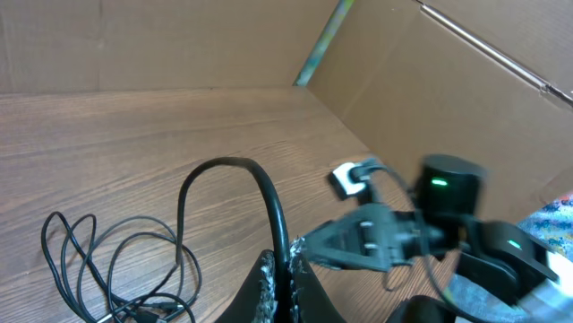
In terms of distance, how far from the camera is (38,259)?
0.392 metres

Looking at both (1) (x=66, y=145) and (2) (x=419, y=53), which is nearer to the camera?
(1) (x=66, y=145)

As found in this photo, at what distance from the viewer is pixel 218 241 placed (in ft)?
1.733

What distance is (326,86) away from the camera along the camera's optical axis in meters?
1.109

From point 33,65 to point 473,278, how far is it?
2.588ft

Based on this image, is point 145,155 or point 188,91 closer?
point 145,155

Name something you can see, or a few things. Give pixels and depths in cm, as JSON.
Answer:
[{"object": "cardboard wall", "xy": [448, 100], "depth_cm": 83.8}]

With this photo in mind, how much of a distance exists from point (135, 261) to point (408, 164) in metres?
0.825

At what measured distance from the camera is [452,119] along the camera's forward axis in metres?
0.842

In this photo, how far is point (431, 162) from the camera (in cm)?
33.8

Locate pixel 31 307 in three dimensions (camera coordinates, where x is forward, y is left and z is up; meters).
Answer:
(0.356, 0.315, -0.179)

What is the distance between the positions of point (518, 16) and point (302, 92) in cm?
66.5

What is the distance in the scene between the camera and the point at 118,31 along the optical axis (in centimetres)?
60.0

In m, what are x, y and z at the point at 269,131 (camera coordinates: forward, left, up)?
(0.846, 0.051, 0.089)

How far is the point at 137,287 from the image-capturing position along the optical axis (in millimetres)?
420

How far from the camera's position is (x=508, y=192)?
787 millimetres

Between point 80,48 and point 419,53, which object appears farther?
point 419,53

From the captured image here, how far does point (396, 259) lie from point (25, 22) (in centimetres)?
69.0
